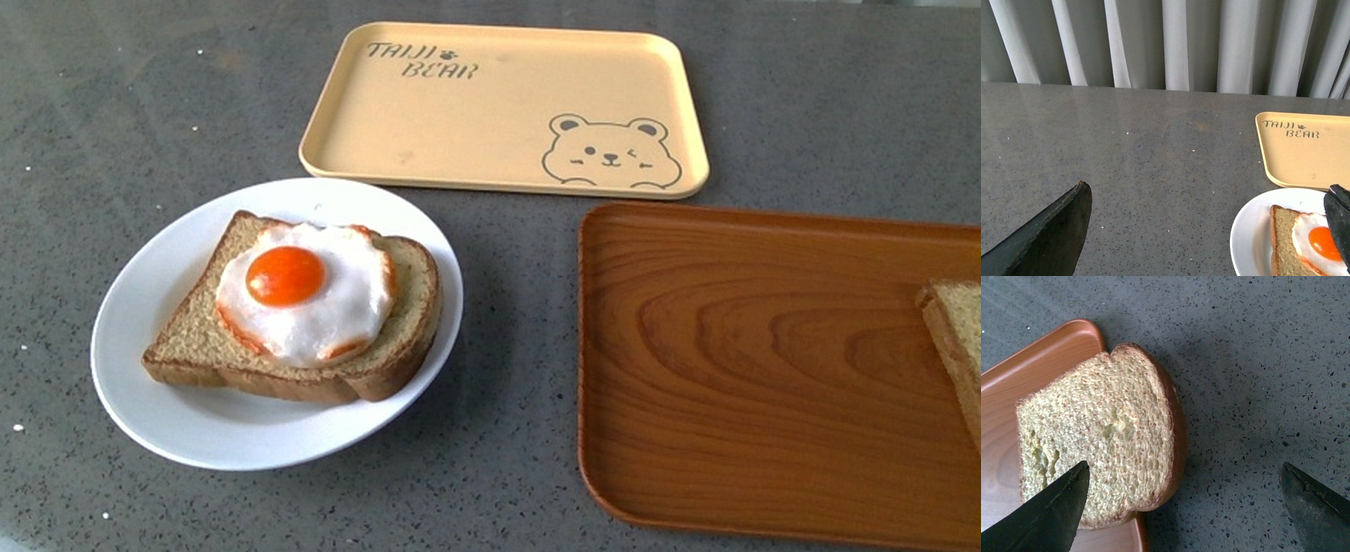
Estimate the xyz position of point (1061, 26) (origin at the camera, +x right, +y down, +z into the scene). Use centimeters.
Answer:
(-23.5, -25.4, 65.9)

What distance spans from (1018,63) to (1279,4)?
0.64m

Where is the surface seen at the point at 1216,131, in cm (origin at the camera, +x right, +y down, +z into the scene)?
(10.0, -1.2, 56.4)

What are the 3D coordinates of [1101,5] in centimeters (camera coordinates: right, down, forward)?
(-14.4, -30.1, 65.3)

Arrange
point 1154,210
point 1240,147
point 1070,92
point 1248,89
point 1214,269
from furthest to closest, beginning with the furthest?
point 1070,92 → point 1248,89 → point 1240,147 → point 1154,210 → point 1214,269

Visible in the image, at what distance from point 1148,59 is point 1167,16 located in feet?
0.40

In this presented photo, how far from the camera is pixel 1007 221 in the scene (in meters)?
0.40

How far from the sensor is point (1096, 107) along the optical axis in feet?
2.21

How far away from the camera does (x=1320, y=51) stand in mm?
628

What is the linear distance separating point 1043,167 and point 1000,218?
111 mm

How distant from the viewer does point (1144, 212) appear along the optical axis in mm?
402

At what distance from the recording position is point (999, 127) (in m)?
0.61

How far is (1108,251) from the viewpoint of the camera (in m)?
0.35

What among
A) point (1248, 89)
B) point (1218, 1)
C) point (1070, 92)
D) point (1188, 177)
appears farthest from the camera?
point (1070, 92)

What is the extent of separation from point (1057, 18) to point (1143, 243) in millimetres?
538

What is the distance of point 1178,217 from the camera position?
0.39m

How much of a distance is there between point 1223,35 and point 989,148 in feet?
1.72

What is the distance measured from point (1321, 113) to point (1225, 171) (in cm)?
29.6

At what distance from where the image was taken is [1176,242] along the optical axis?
0.36 metres

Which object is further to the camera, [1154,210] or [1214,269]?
[1154,210]

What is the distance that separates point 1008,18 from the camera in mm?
668

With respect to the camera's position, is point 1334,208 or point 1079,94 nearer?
point 1334,208
